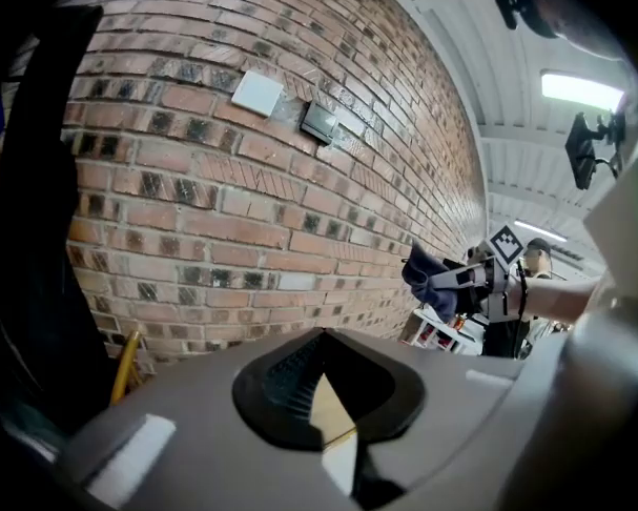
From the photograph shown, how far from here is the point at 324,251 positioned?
468mm

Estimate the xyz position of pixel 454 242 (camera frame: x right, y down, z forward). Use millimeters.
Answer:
(1280, -120, 1235)

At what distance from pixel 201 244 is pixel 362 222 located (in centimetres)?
45.5

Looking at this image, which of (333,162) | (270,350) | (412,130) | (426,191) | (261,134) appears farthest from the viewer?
(426,191)

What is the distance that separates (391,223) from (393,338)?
1031mm

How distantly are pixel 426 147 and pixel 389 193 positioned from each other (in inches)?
14.35

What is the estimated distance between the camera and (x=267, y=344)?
3.10 inches

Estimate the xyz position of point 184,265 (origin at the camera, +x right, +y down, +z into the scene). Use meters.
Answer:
(-0.294, 0.023, 0.286)

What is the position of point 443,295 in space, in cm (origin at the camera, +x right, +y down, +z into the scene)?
(19.5, 6.4, 21.0)

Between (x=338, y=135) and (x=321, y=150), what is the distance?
0.244 feet

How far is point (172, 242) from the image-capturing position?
0.258 m

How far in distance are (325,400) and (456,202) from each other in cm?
148.4

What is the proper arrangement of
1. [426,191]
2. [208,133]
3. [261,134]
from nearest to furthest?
[208,133], [261,134], [426,191]

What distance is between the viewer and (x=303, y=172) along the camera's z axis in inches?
13.76

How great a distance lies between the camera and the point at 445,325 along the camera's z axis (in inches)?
37.17

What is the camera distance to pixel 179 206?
9.58 inches

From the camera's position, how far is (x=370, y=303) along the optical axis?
2.379 feet

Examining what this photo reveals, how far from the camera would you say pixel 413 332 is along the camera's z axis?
3.762 ft

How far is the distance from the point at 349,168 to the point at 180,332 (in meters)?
0.650

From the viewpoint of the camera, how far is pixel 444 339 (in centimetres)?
107.1

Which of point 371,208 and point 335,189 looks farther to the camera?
point 371,208

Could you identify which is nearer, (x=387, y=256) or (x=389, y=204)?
(x=389, y=204)

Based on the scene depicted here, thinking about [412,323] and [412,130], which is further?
[412,323]
